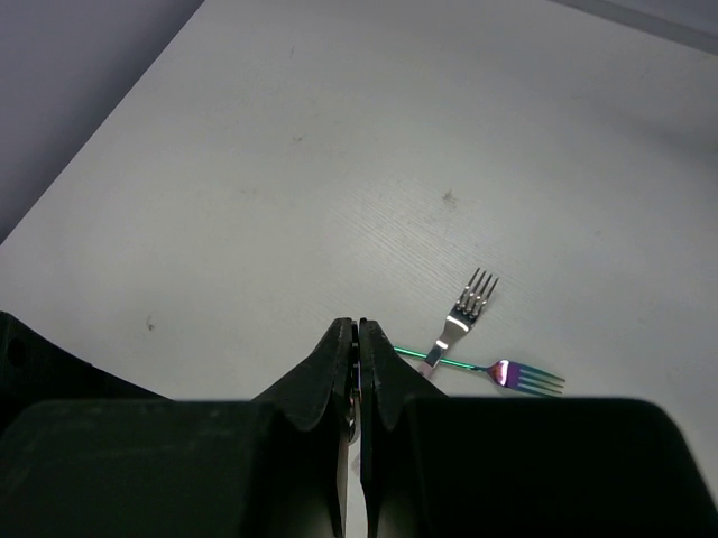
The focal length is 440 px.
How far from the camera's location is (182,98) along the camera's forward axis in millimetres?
590

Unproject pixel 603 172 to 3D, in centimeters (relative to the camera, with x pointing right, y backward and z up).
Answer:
(23.5, -41.6, 9.0)

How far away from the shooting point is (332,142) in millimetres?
505

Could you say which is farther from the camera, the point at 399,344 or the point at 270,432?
the point at 399,344

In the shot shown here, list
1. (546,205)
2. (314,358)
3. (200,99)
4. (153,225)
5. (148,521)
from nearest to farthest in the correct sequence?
(148,521) → (314,358) → (546,205) → (153,225) → (200,99)

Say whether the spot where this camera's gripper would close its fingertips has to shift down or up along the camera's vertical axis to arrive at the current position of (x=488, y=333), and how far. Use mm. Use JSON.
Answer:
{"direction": "down", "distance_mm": 39}

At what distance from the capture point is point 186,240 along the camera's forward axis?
518mm

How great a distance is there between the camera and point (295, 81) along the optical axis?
547 mm

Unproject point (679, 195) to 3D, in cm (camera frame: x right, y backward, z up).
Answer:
(29.1, -39.2, 6.4)

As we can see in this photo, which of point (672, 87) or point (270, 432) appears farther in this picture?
point (672, 87)

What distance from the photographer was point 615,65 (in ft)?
1.46

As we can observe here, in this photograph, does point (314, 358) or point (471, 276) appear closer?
point (314, 358)

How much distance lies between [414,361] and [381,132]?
25.3 cm

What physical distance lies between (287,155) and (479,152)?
0.710ft

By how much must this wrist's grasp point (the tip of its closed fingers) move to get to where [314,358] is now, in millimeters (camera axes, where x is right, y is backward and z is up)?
(-10, 44, -1)

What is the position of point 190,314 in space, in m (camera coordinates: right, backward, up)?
(-0.182, -0.487, -0.052)

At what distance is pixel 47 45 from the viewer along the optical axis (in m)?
0.55

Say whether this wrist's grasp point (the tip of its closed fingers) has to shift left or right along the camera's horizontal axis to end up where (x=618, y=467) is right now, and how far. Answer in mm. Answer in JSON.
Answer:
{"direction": "right", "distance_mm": 18}

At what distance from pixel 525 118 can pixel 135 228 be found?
0.47 meters

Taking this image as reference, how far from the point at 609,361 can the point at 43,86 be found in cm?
72.3

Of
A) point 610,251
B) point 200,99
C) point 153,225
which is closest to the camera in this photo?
point 610,251

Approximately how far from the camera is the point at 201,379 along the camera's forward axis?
0.46 m

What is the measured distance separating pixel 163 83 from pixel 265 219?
282 mm

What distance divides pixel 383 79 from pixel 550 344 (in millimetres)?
344

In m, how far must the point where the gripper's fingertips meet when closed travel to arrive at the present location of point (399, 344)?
0.28

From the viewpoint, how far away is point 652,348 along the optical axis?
363 millimetres

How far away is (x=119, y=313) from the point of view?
512mm
